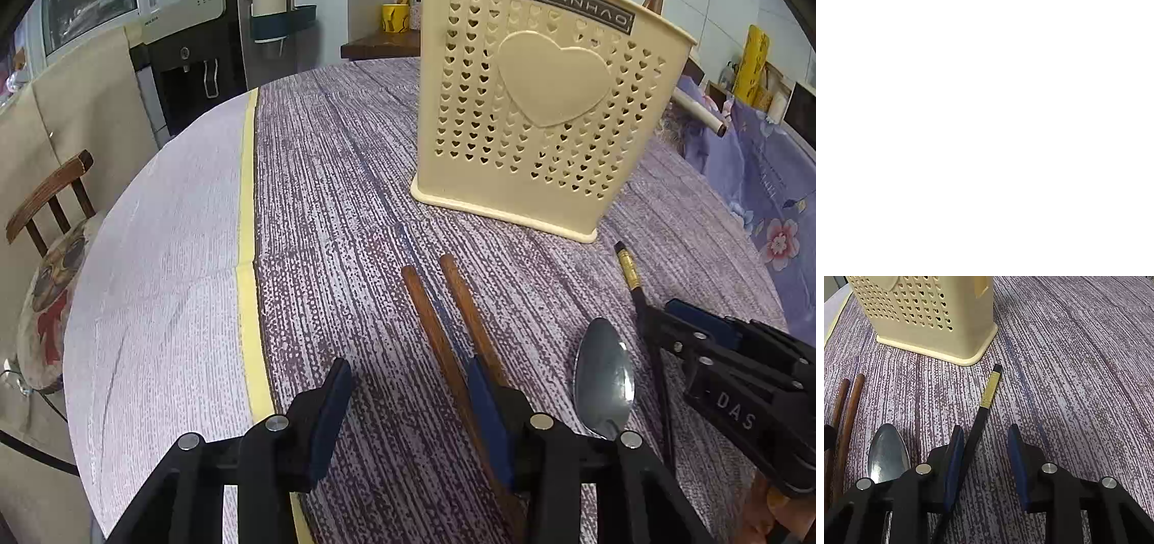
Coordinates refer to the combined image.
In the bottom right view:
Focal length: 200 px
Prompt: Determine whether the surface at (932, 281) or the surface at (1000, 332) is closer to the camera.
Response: surface at (932, 281)

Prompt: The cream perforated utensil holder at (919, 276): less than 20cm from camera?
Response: yep

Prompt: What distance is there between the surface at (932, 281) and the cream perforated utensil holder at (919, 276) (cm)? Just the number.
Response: 1.0

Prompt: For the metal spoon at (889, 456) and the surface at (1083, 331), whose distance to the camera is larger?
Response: surface at (1083, 331)

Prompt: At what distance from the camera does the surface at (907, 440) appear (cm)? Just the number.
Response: 13.6

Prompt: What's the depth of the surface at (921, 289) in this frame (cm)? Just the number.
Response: 11.2

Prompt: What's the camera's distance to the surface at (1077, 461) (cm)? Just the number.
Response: 12.0

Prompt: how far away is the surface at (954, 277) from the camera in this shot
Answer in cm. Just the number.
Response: 9.9

